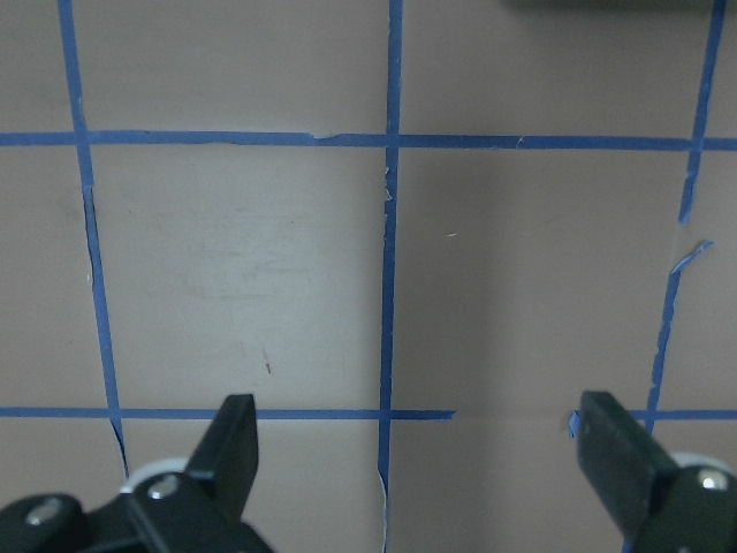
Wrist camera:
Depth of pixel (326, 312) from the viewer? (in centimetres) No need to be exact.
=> Approximately 45 centimetres.
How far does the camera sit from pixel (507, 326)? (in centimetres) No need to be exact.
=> Approximately 46 centimetres.
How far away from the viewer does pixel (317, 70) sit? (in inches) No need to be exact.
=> Approximately 16 inches.
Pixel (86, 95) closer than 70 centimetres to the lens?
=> Yes.
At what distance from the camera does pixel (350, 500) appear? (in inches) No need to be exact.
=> Approximately 20 inches.
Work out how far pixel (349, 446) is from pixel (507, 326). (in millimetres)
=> Approximately 177 millimetres.
